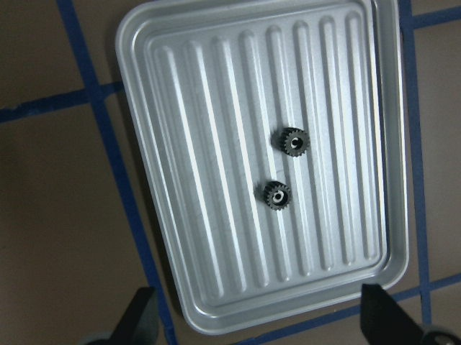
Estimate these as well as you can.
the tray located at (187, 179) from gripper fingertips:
5in.
